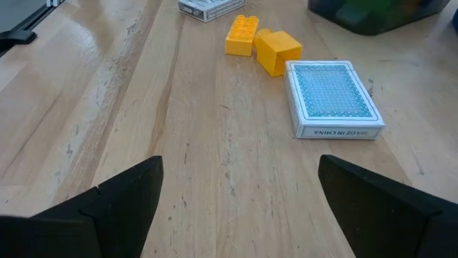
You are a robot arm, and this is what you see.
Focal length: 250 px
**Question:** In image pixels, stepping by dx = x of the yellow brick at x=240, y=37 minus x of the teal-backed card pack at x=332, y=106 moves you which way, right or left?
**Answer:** left

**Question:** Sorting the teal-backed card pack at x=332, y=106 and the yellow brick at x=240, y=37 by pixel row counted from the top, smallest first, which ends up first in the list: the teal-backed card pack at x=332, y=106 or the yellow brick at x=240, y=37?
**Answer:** the yellow brick

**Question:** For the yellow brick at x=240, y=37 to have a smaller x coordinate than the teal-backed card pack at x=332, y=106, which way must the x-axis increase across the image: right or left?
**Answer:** right

